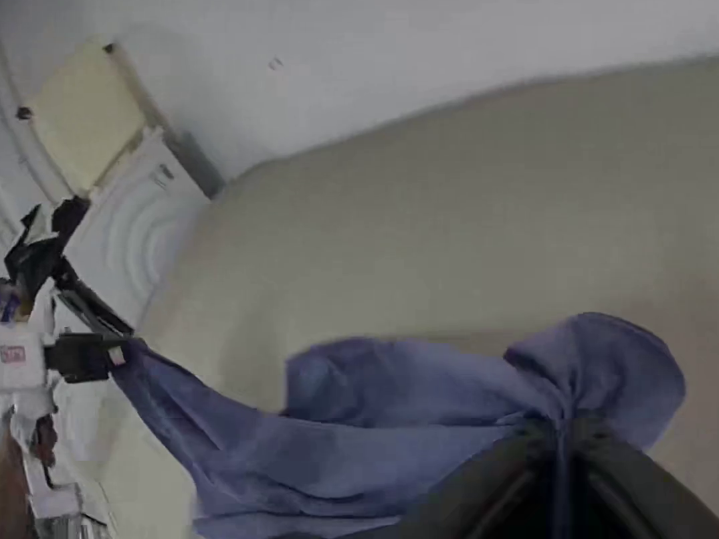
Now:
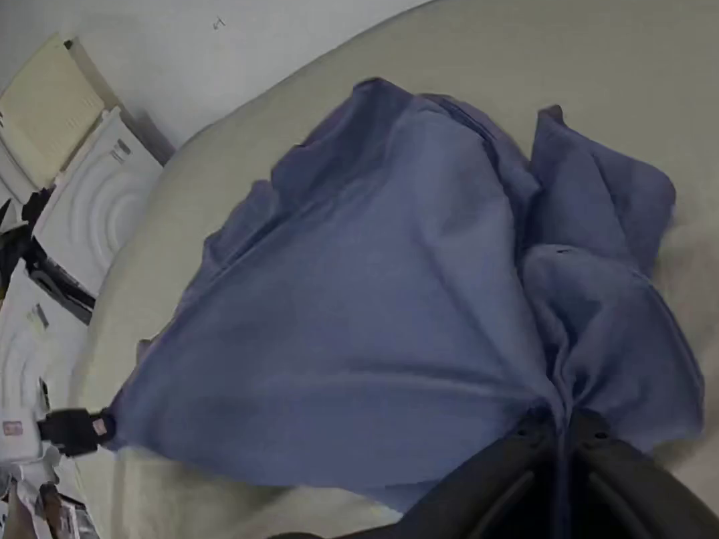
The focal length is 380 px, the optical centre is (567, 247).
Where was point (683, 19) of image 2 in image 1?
out of view
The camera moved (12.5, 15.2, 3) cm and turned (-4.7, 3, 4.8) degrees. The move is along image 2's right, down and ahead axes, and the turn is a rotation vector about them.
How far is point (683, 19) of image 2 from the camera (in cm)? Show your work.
Same point in image 1: out of view, so can't triangulate
Depth by eye ≈ 36.0 cm
